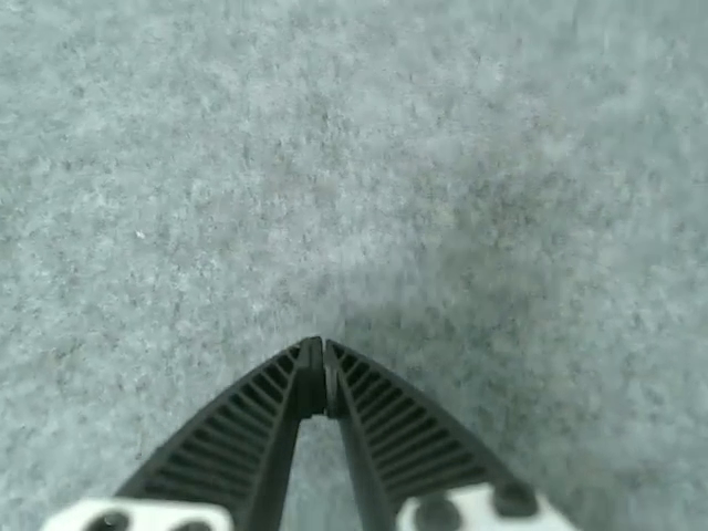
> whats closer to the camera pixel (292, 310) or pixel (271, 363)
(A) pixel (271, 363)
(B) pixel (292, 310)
(A)
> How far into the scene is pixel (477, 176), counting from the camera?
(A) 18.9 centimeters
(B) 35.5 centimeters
(A)
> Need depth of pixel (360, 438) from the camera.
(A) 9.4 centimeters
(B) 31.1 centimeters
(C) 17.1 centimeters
(A)
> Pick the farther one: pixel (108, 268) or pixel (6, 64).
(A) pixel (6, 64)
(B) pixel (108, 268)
(A)
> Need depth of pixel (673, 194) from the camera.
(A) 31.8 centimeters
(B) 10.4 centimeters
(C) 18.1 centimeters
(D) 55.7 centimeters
(C)
